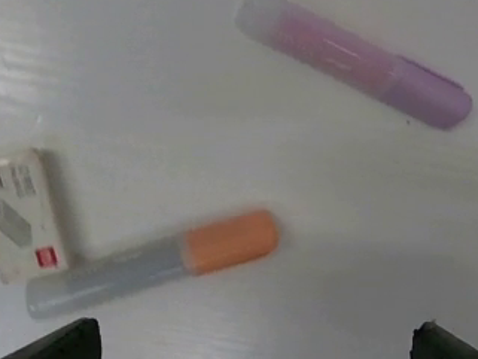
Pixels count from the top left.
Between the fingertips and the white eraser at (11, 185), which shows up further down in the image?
The fingertips
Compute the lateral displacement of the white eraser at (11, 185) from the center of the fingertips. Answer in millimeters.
Left by 109 mm
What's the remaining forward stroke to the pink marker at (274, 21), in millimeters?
Roughly 175 mm
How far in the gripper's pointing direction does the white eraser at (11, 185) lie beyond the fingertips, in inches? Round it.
Roughly 4 in
